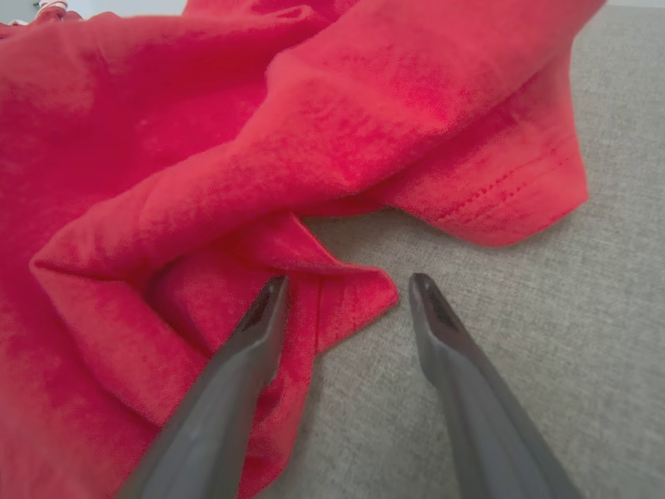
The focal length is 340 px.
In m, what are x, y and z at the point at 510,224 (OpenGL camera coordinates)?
(0.053, 0.008, -0.097)

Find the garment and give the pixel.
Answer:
(161, 138)

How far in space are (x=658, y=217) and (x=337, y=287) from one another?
10.5 cm

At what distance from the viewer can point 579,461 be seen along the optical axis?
6.9cm

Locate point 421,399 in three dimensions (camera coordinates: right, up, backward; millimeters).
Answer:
(25, -42, -89)

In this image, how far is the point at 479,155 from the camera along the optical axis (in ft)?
0.32

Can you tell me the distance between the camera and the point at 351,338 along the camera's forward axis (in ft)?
0.35

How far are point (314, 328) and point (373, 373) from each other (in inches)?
0.92

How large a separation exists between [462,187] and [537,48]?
0.04 meters

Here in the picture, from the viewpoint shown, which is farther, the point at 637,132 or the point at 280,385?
the point at 637,132

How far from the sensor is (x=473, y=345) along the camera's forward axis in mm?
77

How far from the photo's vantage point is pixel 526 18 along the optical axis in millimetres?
84

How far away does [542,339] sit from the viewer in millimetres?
87

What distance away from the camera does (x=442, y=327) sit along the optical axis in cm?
8.3

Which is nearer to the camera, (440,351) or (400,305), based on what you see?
(440,351)

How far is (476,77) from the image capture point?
0.09 meters

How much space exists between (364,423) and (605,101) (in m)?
0.16

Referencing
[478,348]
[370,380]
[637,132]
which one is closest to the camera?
[478,348]
